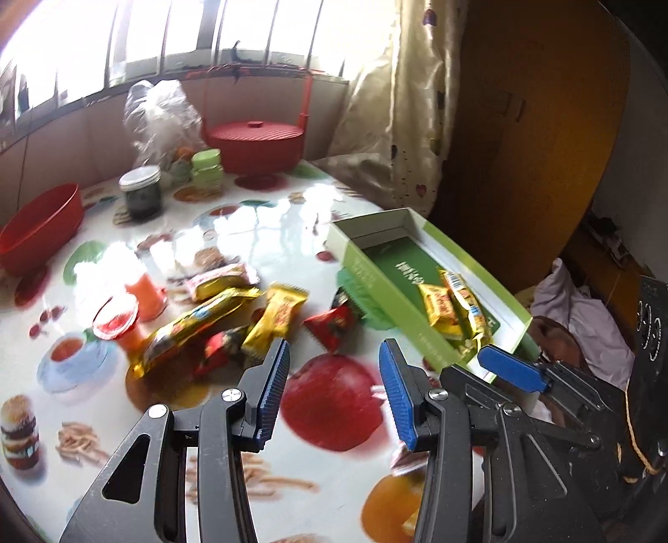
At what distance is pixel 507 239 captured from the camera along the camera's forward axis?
2.644ft

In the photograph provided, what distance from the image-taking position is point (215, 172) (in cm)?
37.1

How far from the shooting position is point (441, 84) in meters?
0.531

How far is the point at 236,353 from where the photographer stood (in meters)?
0.187

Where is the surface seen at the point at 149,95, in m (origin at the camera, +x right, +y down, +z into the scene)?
(-0.326, -0.331, 0.278)

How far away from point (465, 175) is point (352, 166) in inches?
19.01

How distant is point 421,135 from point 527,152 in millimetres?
423

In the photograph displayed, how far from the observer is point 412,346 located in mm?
239

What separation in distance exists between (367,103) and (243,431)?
874mm

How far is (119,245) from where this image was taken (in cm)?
25.7

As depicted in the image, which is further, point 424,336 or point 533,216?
point 533,216

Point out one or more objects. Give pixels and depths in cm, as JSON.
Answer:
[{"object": "yellow packet", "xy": [441, 309], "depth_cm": 25.0}, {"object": "red lidded basket", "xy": [257, 142], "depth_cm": 41.4}, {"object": "orange cup", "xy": [144, 293], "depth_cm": 19.1}, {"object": "table", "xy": [334, 418], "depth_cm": 17.8}, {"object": "dark jar", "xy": [140, 192], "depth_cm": 29.2}, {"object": "plastic bag", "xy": [161, 117], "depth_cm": 31.0}]

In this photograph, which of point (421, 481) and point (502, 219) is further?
point (502, 219)

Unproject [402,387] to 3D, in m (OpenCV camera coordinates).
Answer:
(0.025, 0.038, 0.083)

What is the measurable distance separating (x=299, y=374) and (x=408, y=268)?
0.646 ft

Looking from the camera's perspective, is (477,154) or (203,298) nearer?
(203,298)

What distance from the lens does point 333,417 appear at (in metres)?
0.178

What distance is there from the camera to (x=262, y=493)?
125 mm
